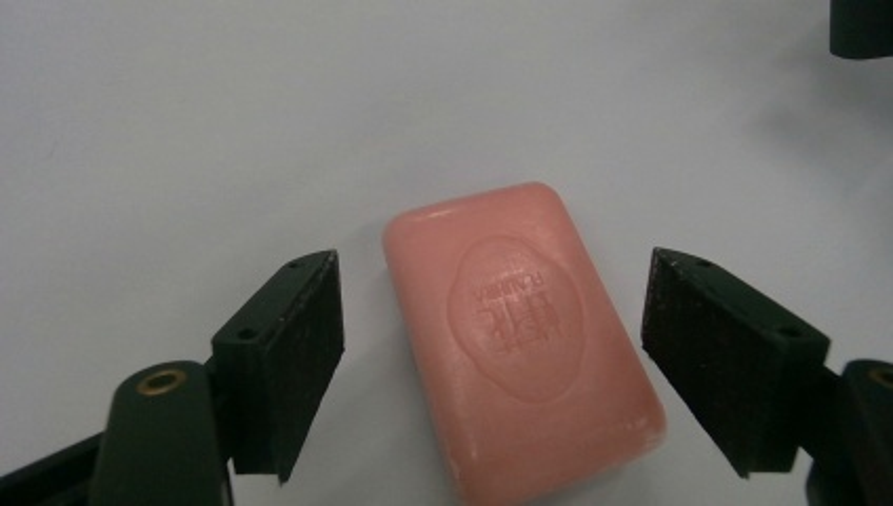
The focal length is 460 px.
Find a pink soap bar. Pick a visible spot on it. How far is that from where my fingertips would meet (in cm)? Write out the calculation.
Where the fingertips would meet: at (488, 279), depth: about 11.2 cm
Pink soap bar: at (546, 412), depth: about 10.2 cm
Forward = object depth - fingertip depth = 10.2 - 11.2 = -1.0 cm
Right of the fingertips: about 1.2 cm
Down from the fingertips: about 2.9 cm
Straight-line distance = sqrt(forward^2 + right^2 + down^2) = sqrt((-1.0)^2 + 1.2^2 + 2.9^2) = 3.3 cm
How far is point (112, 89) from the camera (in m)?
0.177
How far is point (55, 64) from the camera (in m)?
0.182
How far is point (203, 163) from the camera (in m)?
0.162
